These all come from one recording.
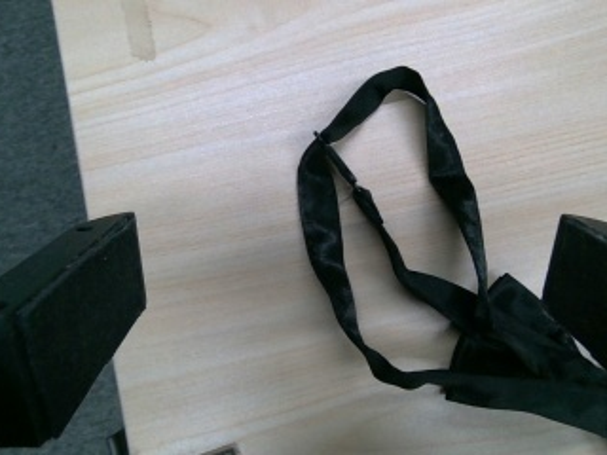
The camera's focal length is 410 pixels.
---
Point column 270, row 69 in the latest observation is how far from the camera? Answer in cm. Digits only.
16.4
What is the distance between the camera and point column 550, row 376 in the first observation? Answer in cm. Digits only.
13.0
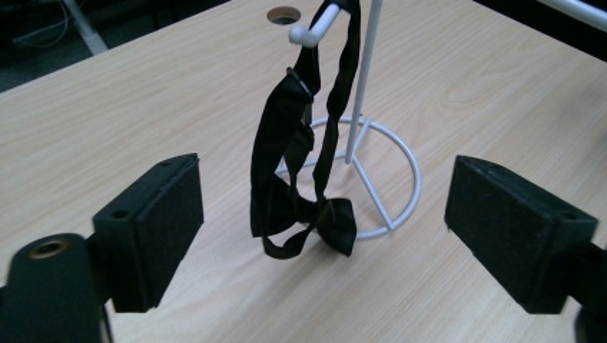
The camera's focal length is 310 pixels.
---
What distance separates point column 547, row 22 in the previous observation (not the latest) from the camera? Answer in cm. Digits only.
16.4
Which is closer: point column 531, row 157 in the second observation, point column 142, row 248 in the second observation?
point column 142, row 248 in the second observation
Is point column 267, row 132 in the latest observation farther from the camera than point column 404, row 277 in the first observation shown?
no
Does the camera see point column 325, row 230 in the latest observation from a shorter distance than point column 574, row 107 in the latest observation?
yes
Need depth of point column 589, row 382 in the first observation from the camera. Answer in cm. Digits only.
13.0
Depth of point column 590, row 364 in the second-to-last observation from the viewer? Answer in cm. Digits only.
13.7
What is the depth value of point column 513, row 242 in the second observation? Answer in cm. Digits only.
7.7
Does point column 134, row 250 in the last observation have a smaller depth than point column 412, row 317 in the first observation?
yes
